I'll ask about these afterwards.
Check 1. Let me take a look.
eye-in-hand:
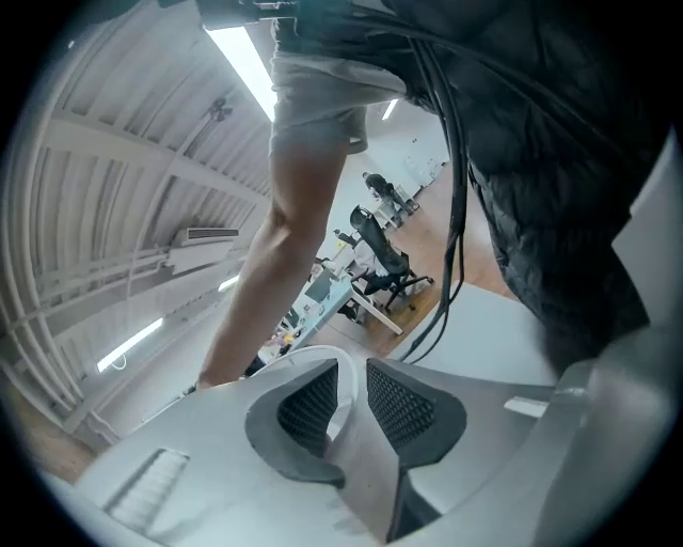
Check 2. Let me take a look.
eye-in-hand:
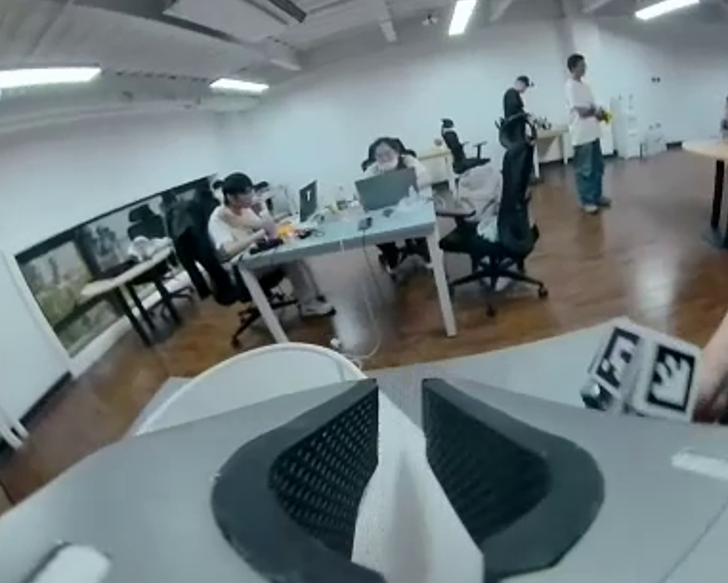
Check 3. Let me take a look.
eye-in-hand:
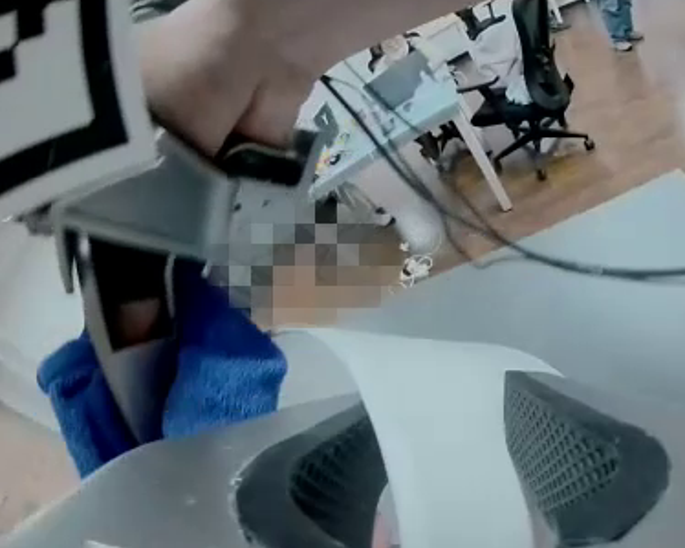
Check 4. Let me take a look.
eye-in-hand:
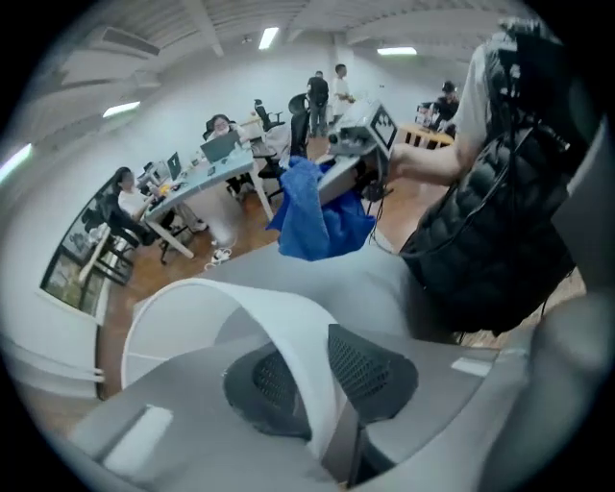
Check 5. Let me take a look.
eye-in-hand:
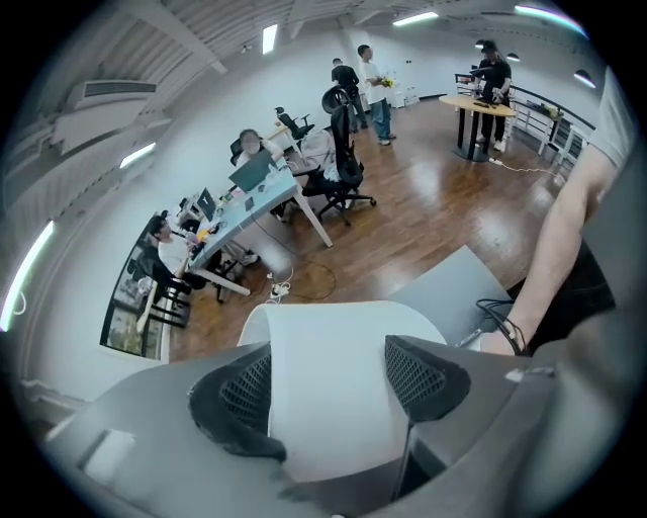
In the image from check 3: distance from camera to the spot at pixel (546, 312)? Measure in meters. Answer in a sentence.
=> The spot at pixel (546, 312) lies at roughly 0.35m from the camera.
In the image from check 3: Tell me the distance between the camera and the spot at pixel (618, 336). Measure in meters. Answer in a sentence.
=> Seen from the camera, the spot at pixel (618, 336) lies at a depth of 0.25m.
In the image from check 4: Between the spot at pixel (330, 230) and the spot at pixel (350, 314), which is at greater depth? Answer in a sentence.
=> Of the pair the spot at pixel (330, 230) and the spot at pixel (350, 314), the one farther out is the spot at pixel (350, 314).
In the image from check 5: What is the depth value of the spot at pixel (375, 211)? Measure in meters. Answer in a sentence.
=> The spot at pixel (375, 211) has a depth from the camera of 1.55m.
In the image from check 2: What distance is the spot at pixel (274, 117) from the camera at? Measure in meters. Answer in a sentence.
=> Judging by eye, the spot at pixel (274, 117) is 4.11m from the camera.
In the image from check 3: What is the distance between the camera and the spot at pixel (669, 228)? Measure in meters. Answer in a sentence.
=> The distance between the lens and the spot at pixel (669, 228) is 0.23m.
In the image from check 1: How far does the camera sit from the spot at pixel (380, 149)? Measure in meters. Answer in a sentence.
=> The spot at pixel (380, 149) appears at a camera distance of 4.12m.
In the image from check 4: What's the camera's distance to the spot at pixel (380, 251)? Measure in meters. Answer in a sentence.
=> The camera sees the spot at pixel (380, 251) at a depth of 0.48m.
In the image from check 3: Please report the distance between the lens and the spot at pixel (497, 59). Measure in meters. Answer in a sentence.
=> The estimated depth of the spot at pixel (497, 59) from the camera is 1.12m.
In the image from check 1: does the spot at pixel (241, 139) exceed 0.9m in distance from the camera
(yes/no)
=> Yes.
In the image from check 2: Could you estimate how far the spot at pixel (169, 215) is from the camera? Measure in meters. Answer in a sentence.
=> Looking through the camera, the spot at pixel (169, 215) is about 1.81m away.
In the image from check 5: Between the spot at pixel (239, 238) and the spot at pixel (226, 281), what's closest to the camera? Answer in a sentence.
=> Looking at the spot at pixel (239, 238) and the spot at pixel (226, 281), the camera sits closer to the spot at pixel (226, 281).
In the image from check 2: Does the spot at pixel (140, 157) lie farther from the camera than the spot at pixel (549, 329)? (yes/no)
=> Yes.
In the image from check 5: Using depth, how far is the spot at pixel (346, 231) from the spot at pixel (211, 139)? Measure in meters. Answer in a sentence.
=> As the crow flies, the spot at pixel (346, 231) to the spot at pixel (211, 139) is 3.73m.
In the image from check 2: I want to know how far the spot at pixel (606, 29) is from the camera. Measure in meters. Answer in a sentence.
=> The depth of the spot at pixel (606, 29) is 2.45m.
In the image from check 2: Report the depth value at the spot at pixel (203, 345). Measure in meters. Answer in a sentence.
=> From where the picture was taken, the spot at pixel (203, 345) is about 2.44m away.
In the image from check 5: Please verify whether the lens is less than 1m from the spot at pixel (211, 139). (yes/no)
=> No.
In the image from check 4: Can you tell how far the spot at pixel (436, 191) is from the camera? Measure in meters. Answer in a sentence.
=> The spot at pixel (436, 191) lies at roughly 1.82m from the camera.
